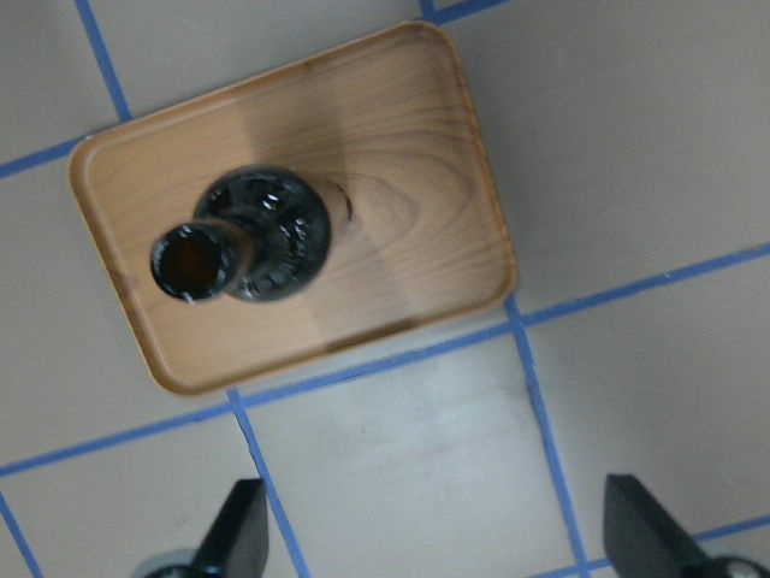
Input: If the end effector should aim straight at the bottle at (x=258, y=237), what in-plane move is needed? [cm]
Output: left 6.8, up 7.2
Input: Compute the distance along the gripper's forward axis from the finger tips to the bottle at (x=258, y=237). [cm]
Output: 8.4
